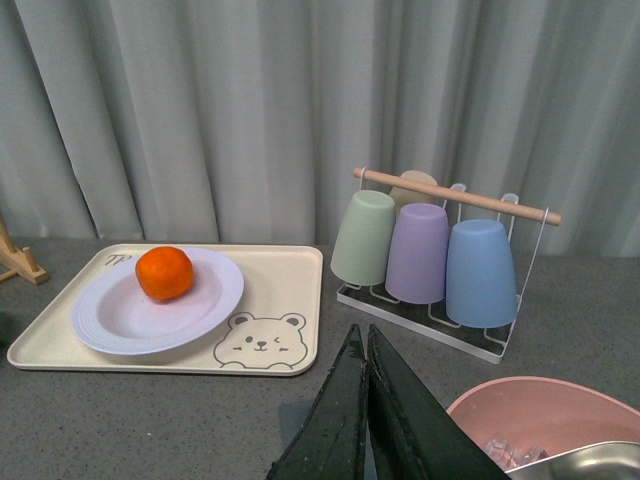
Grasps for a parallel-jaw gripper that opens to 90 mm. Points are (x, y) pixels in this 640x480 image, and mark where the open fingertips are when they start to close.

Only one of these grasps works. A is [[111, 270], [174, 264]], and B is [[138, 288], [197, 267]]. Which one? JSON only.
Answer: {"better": "B", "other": "finger_hits_object"}

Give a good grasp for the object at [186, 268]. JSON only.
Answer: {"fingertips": [[132, 282], [197, 266]]}

